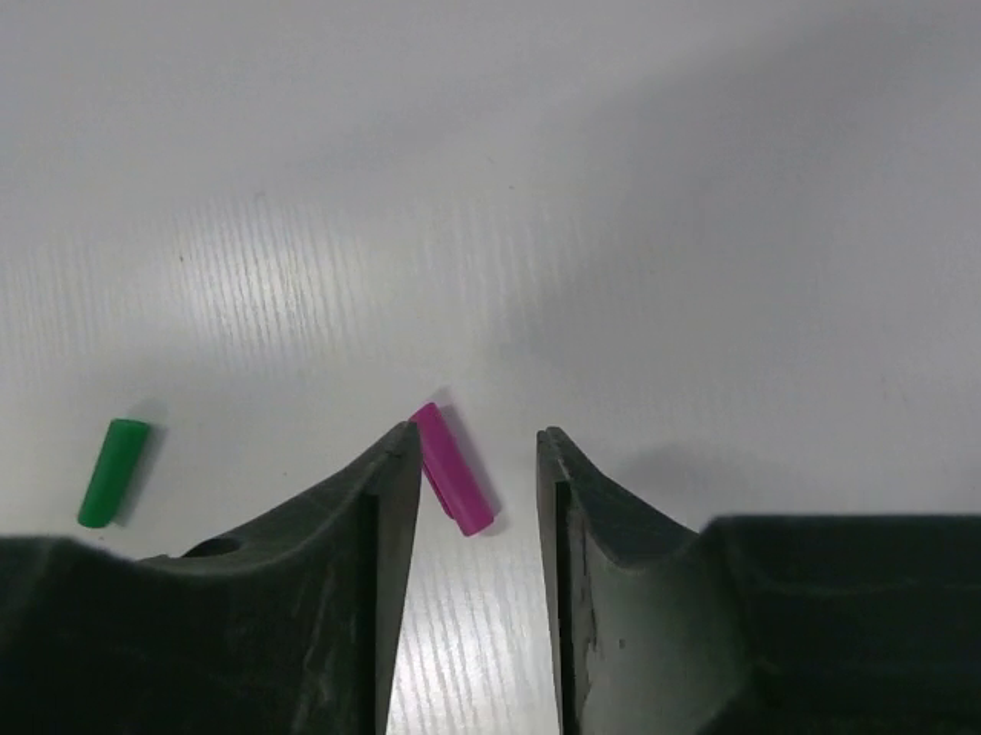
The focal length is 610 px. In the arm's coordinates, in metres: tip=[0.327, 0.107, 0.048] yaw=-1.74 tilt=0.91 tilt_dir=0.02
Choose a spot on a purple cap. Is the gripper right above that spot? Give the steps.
Purple cap: pixel (451, 478)
Spot straight below the gripper: (522, 418)
Offset right in the picture ≈ -0.020 m
Offset up in the picture ≈ -0.018 m
Picture right, in the arm's axes = (cos(yaw), sin(yaw)) = (cos(-1.74), sin(-1.74)) = (-0.168, -0.986)
Picture up, in the arm's axes = (-sin(yaw), cos(yaw)) = (0.986, -0.168)
Move = offset right × picture right + offset up × picture up = -0.020 × (-0.168, -0.986) + (-0.018) × (0.986, -0.168) = (-0.014, 0.023) m
Target = tip + move = (0.327, 0.107) + (-0.014, 0.023) = (0.313, 0.130) m
Distance to move = √((-0.014)² + 0.023²) = 0.027 m
Lined up (within 0.02 m)? 0.027 ≥ 0.02, so no
